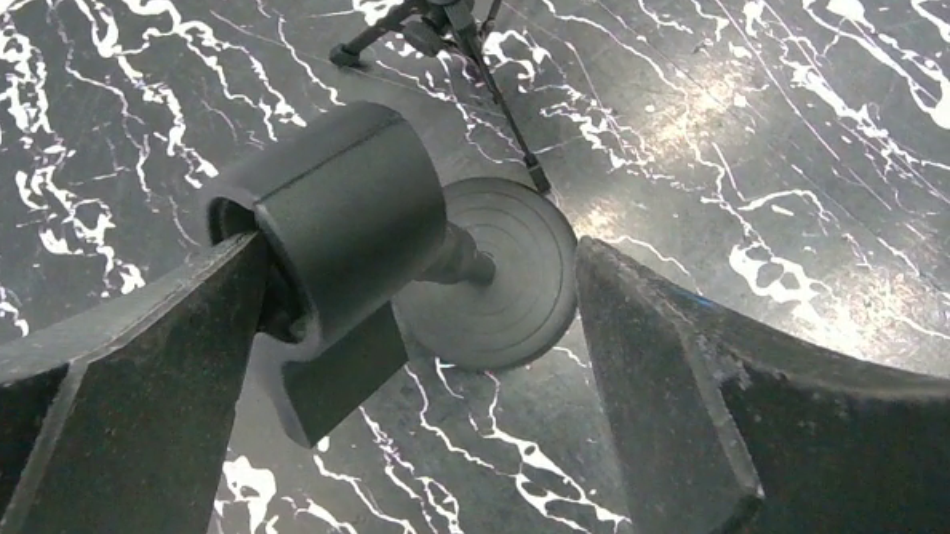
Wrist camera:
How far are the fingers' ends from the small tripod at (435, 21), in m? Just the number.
0.186
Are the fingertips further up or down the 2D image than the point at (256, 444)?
up
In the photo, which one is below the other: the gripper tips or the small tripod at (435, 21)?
the gripper tips
